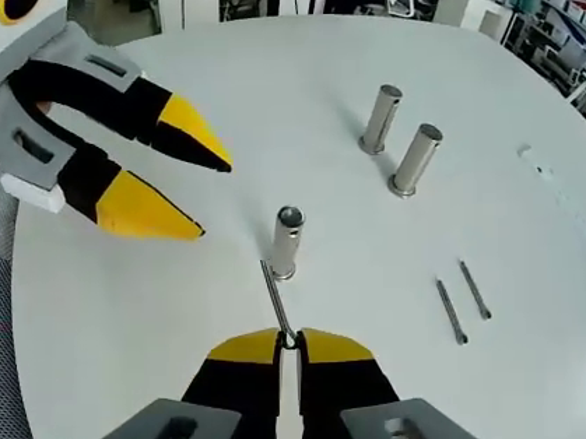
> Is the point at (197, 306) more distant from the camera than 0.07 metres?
yes
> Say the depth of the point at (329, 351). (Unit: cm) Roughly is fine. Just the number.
9
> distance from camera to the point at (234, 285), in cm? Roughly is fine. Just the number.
18
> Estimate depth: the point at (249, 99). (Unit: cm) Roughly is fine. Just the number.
29
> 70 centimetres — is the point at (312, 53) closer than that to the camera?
yes
